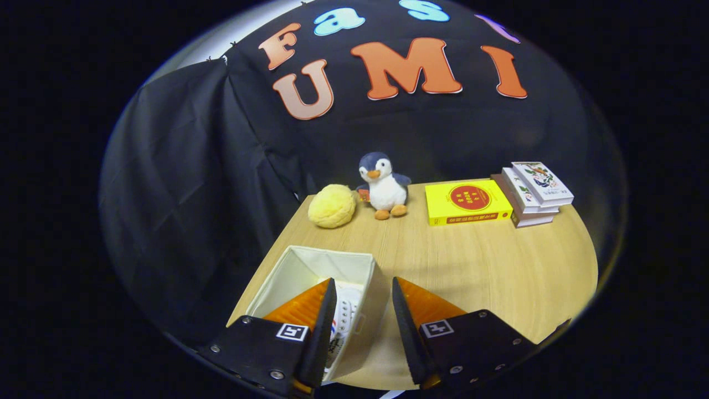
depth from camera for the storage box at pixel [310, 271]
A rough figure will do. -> 16 inches
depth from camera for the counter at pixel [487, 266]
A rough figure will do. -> 13 inches
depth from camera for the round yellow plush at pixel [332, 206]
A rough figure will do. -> 23 inches
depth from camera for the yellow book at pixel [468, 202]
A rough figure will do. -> 19 inches
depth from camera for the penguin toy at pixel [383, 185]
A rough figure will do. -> 22 inches
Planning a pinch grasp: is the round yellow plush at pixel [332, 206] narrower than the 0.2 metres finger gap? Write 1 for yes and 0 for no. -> 1
